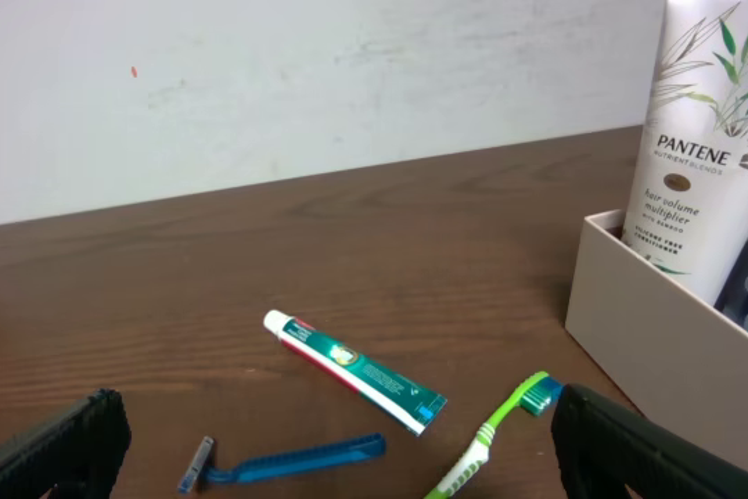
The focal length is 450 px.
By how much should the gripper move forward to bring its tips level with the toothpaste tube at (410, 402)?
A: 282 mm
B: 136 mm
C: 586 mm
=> B
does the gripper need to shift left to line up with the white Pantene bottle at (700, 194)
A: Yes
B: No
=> B
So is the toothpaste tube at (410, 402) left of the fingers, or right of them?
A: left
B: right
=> B
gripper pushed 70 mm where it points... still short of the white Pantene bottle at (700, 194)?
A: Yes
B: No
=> A
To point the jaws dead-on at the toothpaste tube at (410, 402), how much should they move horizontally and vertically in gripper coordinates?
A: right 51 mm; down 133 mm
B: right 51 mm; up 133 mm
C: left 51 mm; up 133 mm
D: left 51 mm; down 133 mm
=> A
